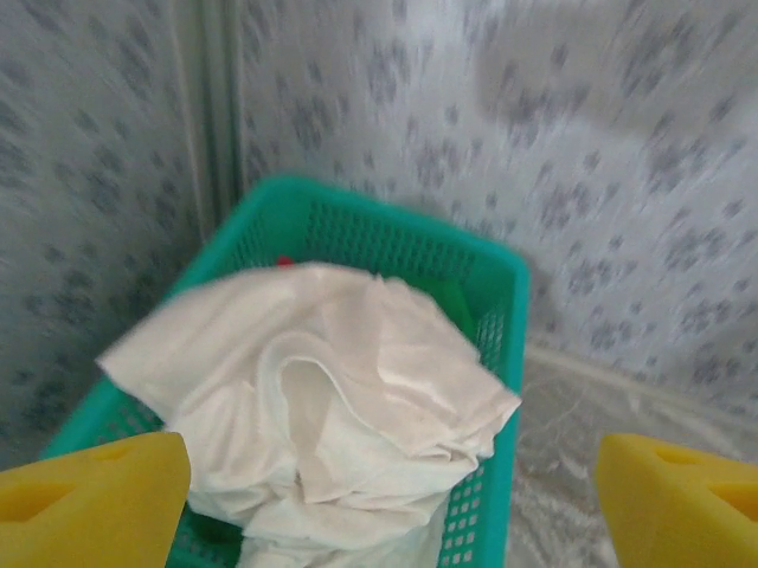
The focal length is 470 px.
The cream-white t-shirt seen at column 320, row 401 — how far ahead of the fingertips along the approach axis? 143 mm
The teal basket seen at column 355, row 219 — how far ahead of the fingertips along the approach axis? 358 mm
For alignment with the teal basket seen at column 355, row 219, is a rightward move of the end effector required? no
